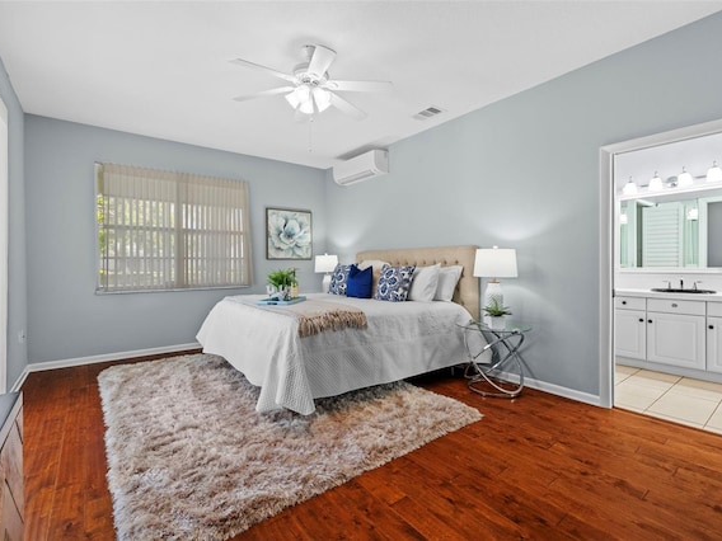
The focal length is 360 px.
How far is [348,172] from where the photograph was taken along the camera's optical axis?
521cm

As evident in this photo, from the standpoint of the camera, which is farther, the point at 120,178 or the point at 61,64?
the point at 120,178

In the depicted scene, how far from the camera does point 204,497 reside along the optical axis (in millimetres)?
1698

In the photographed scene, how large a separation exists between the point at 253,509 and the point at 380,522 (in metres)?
0.57

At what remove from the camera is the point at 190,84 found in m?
3.14

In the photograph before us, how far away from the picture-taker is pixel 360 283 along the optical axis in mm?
4094

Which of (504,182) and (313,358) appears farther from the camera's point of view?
(504,182)

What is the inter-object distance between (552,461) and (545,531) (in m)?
0.60

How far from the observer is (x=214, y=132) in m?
4.30

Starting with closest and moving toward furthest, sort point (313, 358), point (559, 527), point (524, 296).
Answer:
point (559, 527)
point (313, 358)
point (524, 296)

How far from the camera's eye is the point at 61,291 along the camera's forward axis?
3.93 metres

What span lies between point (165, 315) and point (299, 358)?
2.91 meters

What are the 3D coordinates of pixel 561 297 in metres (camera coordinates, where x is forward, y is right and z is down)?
(3.09, 1.70, 0.23)

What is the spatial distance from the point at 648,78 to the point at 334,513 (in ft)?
11.2

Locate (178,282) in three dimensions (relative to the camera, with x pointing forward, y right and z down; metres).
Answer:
(4.60, -2.34, 0.16)

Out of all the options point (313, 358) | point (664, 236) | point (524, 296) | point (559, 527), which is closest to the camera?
point (559, 527)

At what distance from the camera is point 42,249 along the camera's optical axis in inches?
151

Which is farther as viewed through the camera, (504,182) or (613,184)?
(504,182)

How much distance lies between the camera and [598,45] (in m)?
2.64

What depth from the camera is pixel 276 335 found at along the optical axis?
8.50ft

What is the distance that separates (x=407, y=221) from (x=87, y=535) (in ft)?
13.1

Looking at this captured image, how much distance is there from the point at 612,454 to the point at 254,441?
2.13 metres

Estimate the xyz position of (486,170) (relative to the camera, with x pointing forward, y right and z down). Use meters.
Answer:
(3.68, 1.27, -1.01)
